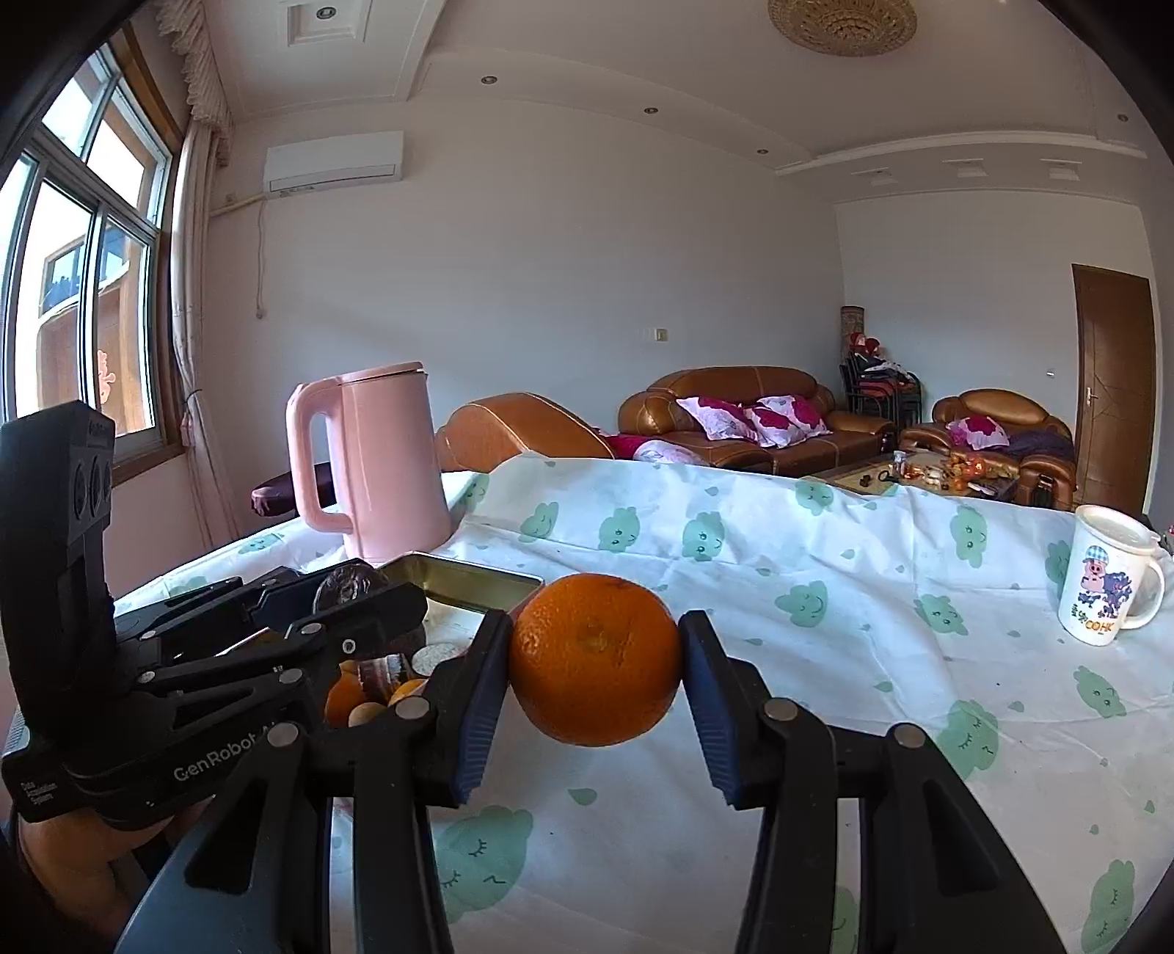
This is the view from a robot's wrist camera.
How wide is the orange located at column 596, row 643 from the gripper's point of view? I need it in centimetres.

4.3 centimetres.

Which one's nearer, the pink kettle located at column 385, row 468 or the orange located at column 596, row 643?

The orange.

